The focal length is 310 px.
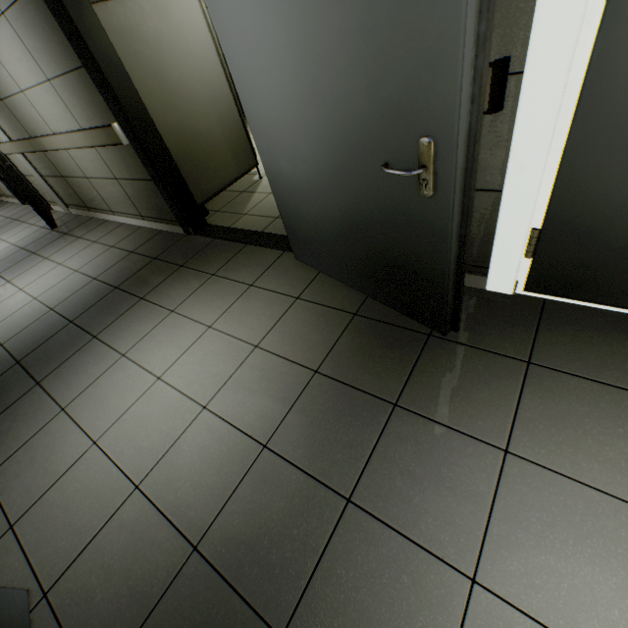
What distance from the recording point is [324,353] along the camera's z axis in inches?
77.0

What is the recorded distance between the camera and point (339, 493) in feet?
4.57

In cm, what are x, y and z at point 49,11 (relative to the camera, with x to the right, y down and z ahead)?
(-203, -232, 241)

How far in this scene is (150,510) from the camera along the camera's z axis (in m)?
1.54

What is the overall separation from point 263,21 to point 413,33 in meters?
0.81

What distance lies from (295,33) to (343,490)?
1.96 m

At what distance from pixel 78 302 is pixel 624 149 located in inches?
162

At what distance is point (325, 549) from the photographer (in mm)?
1260

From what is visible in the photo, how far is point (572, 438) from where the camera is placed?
1.32 m

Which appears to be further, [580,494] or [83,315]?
[83,315]

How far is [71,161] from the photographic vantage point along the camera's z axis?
4078mm

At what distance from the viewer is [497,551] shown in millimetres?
1132

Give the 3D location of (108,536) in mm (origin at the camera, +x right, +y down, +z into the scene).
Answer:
(-985, 1065, 1505)

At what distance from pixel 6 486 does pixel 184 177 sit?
3.03 meters

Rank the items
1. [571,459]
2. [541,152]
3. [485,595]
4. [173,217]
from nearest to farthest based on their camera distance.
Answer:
1. [485,595]
2. [571,459]
3. [541,152]
4. [173,217]

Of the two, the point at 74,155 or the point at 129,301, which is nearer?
the point at 129,301

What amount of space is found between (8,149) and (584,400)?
7.56 metres

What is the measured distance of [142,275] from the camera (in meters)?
3.26

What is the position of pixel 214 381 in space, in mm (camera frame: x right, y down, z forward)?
(-641, 432, 2020)

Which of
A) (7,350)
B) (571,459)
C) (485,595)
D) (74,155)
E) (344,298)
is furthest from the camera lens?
(74,155)

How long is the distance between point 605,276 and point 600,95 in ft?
2.78

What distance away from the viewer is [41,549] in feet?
5.04

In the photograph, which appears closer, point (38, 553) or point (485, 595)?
point (485, 595)
